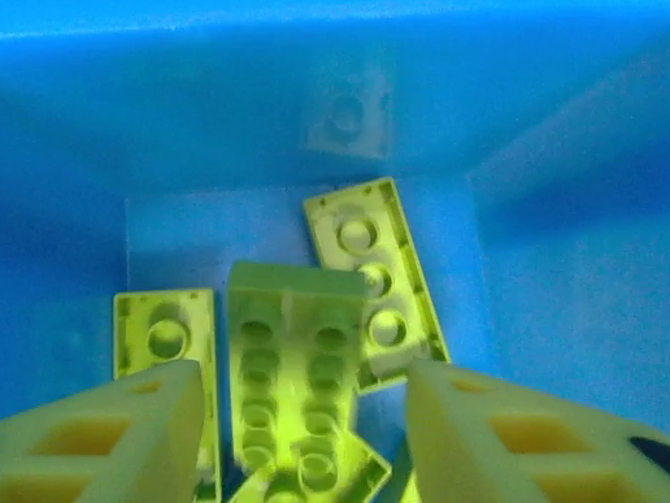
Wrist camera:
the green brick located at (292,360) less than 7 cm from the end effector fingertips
Yes.
